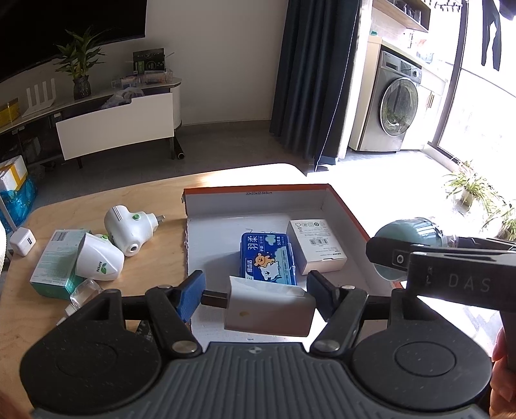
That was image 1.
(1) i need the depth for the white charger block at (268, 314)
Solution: 12 centimeters
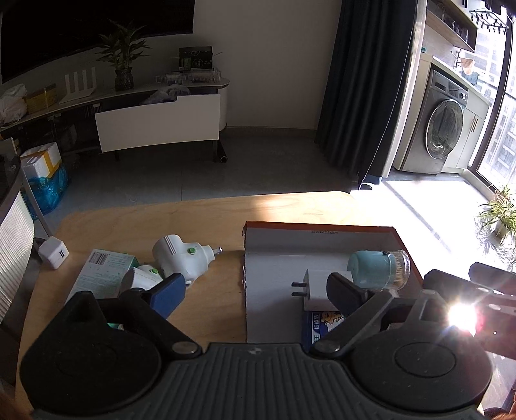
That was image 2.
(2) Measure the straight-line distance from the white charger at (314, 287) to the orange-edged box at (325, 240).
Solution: 12 centimeters
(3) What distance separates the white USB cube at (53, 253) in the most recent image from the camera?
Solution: 25 centimeters
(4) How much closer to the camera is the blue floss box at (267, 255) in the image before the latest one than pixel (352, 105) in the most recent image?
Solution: 88 centimeters
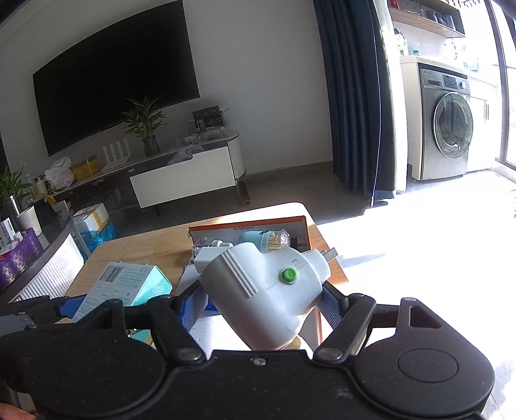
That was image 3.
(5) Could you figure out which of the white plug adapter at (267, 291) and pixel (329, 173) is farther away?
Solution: Pixel (329, 173)
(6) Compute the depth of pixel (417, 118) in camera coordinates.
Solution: 122 centimeters
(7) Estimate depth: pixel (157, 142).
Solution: 153 centimeters
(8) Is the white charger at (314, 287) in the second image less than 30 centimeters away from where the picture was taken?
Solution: Yes
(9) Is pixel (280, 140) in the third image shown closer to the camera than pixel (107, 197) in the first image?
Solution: No
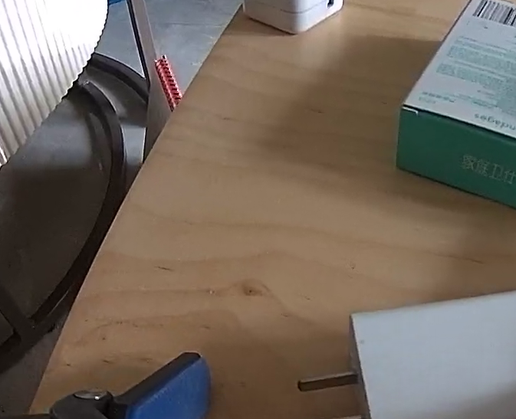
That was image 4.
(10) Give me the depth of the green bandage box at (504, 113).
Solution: 18 centimeters
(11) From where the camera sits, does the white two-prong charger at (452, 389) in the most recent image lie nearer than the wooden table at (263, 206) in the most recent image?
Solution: Yes
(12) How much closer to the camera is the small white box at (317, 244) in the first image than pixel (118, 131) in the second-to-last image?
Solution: 113 centimeters
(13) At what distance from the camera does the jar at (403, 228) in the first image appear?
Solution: 14 centimeters
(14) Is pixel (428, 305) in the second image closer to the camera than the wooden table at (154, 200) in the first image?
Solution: Yes
